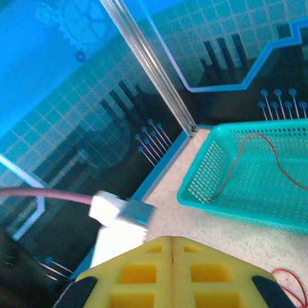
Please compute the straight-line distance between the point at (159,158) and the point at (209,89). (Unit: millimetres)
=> 300 mm
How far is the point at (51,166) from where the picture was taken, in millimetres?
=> 686 mm
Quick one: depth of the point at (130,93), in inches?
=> 31.7 in
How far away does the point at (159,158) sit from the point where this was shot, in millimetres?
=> 918 mm
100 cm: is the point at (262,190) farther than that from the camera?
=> No
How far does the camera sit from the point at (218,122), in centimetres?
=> 86.1 cm
